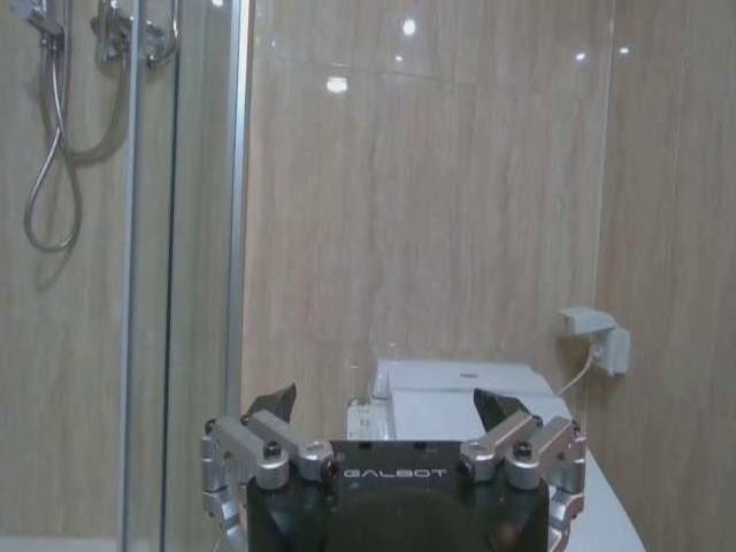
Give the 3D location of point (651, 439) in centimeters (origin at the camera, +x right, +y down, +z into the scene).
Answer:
(73.5, 31.2, 96.3)

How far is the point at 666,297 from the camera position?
94.9 cm

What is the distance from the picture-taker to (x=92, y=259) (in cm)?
104.4

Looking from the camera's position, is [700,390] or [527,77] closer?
[700,390]

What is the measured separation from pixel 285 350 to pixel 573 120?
102.3cm

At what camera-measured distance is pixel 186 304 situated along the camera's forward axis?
34.55 inches

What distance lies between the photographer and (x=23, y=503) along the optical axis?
3.320ft

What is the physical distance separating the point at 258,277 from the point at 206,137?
30.4 centimetres

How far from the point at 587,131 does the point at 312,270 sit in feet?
2.994

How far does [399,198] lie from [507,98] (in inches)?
16.24

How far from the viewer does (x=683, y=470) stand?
2.851 ft

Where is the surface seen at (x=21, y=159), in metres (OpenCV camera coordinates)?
(-0.942, -0.245, 1.021)

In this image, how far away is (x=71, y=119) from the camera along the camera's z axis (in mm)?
1036

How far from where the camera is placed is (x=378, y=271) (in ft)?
3.587

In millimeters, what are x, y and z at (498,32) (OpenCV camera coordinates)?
(397, -569, 1144)

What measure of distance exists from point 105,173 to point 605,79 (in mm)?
1517

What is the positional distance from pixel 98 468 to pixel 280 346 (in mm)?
557

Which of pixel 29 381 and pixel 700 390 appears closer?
pixel 700 390

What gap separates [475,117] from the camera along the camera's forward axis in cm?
113.1

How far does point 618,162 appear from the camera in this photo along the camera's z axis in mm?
1148
